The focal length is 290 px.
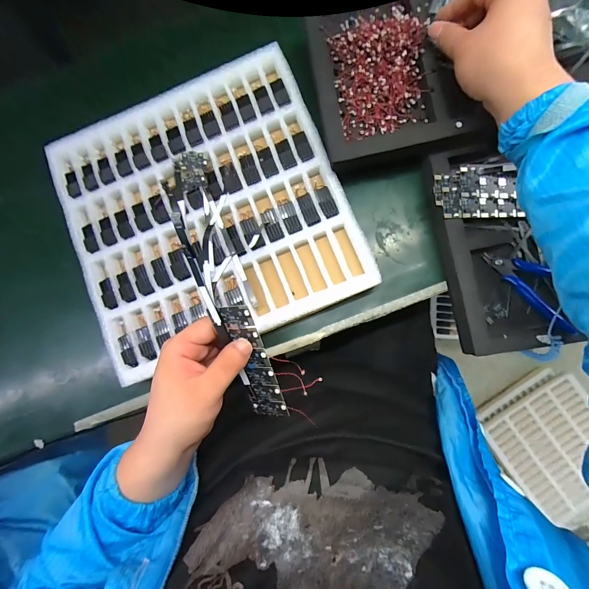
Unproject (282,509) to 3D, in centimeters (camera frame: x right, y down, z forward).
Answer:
(-1.0, 17.9, 24.3)

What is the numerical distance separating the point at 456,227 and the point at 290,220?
7.69 inches

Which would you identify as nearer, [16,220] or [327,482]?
[327,482]

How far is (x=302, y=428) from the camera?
0.315 m

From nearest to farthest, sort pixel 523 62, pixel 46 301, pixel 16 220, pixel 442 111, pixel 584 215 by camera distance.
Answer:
1. pixel 584 215
2. pixel 523 62
3. pixel 442 111
4. pixel 16 220
5. pixel 46 301

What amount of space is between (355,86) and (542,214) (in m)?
0.250

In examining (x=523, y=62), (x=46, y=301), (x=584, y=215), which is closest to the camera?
(x=584, y=215)

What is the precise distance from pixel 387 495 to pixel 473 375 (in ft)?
3.305

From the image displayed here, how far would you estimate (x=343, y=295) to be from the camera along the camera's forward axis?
34.5 centimetres

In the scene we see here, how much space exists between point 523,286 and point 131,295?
18.63 inches

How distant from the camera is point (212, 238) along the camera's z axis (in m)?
0.370

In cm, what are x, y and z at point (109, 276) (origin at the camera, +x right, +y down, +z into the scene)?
(-23.9, -2.3, 37.9)

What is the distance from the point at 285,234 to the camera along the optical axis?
36.3 centimetres

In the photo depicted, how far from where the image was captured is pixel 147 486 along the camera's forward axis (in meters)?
0.253

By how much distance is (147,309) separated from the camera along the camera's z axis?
14.50 inches

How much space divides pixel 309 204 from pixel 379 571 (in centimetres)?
33.9

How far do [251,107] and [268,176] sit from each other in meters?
0.096

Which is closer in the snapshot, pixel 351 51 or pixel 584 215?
pixel 584 215

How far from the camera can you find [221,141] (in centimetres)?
38.5

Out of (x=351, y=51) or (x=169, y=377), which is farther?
(x=351, y=51)

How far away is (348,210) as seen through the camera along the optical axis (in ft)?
1.159

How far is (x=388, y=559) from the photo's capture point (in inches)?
7.65

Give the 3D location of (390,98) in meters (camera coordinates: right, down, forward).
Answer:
(0.112, -0.228, 0.341)
